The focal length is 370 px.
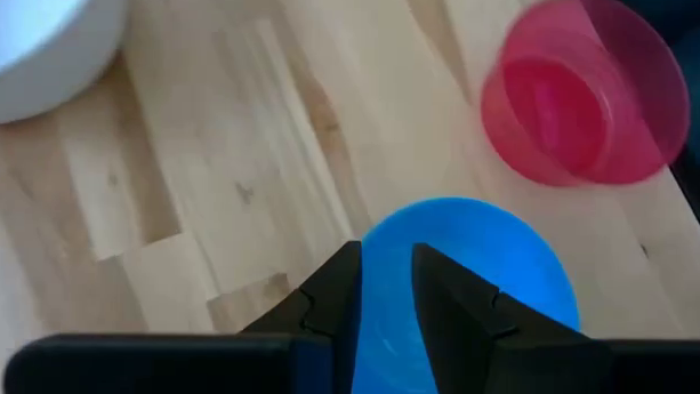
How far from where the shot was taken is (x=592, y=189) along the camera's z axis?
247 mm

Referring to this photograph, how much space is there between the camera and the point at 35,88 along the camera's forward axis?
0.172m

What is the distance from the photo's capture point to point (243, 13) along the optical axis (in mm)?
240

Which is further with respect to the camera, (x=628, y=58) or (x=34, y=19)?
(x=628, y=58)

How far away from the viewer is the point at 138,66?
0.729 feet

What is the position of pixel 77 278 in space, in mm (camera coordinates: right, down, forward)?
(-141, 42, 191)

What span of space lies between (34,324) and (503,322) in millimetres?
224

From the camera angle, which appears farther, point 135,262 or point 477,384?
point 135,262

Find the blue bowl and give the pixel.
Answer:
[504,250]

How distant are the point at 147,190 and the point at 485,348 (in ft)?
0.660

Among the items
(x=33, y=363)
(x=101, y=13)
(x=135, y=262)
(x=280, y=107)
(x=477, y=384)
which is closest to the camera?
(x=33, y=363)

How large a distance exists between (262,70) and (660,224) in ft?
0.942

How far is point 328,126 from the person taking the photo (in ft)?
0.757

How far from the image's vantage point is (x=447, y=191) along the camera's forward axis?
0.761 ft

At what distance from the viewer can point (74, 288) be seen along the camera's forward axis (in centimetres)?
19.0

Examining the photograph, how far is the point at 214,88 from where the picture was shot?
0.226 metres

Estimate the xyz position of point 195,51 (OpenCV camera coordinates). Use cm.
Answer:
(-9.5, -9.0, 23.0)

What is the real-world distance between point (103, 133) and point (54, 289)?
87 millimetres
